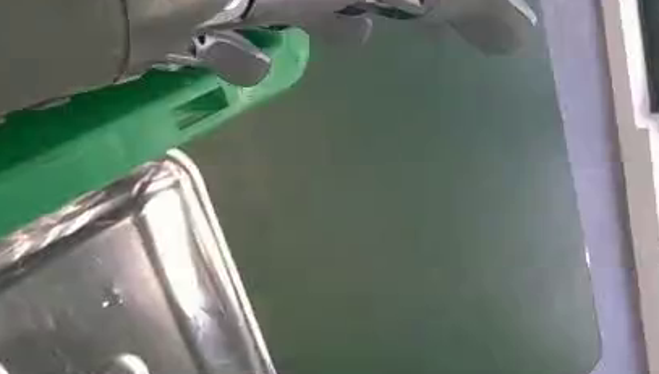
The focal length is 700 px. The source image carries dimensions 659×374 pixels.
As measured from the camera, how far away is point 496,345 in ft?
1.847

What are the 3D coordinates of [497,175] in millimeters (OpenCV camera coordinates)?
(136, -9, 559)

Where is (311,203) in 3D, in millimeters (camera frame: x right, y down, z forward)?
(-10, 10, 397)

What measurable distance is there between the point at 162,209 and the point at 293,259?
0.475 ft

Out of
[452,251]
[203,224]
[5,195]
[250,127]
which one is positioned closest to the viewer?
[5,195]

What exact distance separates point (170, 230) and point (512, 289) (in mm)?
396

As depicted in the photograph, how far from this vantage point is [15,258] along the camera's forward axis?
0.216 metres

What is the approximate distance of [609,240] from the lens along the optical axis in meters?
2.374

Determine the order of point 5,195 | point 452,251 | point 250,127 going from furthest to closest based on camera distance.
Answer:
1. point 452,251
2. point 250,127
3. point 5,195

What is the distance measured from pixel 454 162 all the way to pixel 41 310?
0.346 m

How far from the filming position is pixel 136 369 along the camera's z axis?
0.251 metres

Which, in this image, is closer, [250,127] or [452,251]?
[250,127]

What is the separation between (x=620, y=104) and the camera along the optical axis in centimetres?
237.1

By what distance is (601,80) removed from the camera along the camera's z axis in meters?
2.299

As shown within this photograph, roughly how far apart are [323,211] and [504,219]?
8.72 inches

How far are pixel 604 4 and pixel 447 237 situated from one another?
81.27 inches

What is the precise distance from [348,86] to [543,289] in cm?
30.7

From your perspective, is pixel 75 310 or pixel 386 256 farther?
pixel 386 256

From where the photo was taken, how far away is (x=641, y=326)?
2.619 meters

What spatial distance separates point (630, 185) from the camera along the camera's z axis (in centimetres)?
247.5

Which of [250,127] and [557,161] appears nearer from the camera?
[250,127]

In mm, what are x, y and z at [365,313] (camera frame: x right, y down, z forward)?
(23, 80, 435)

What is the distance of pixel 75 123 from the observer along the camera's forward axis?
201 millimetres
